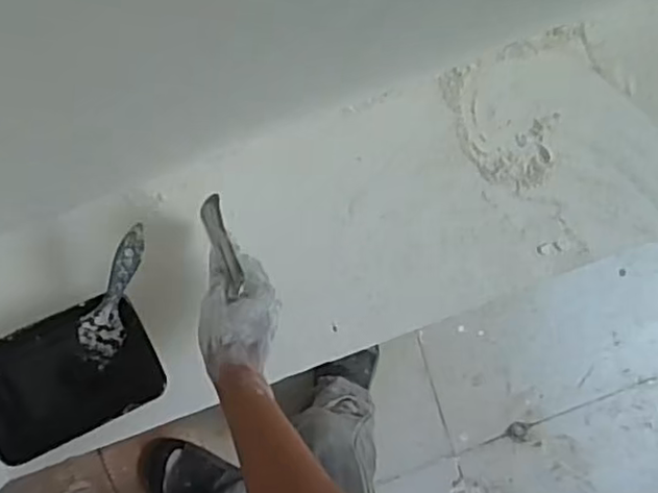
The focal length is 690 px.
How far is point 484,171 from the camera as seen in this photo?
0.789 m

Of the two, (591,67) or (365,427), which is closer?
(591,67)

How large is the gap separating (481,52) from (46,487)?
106.4 centimetres

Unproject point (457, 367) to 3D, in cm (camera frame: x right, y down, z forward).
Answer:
(25.8, 24.1, 138.2)

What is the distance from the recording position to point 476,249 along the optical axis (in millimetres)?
788

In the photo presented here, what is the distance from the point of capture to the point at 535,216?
795 millimetres

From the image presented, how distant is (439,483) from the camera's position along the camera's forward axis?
139.5 centimetres

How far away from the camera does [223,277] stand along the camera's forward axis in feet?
2.108

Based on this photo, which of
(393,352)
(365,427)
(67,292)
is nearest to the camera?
(67,292)

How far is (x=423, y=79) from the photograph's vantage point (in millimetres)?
780

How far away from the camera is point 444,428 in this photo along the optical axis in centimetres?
138.7

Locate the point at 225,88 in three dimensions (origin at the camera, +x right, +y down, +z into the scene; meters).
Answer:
(-0.111, -0.172, 0.747)

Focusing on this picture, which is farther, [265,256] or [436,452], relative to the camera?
[436,452]

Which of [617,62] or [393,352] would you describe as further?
[393,352]

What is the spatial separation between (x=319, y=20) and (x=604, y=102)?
0.347 m

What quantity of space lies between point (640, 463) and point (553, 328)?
13.84 inches

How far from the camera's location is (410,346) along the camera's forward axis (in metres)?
1.373

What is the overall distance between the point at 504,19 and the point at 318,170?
0.918 feet

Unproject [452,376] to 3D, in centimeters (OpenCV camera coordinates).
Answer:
(24.8, 26.0, 138.0)

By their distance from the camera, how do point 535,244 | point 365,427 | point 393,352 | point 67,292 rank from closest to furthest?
1. point 67,292
2. point 535,244
3. point 365,427
4. point 393,352

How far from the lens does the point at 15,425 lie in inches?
27.46

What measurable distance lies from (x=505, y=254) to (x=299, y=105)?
28.7 centimetres

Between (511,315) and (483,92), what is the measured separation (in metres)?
0.709
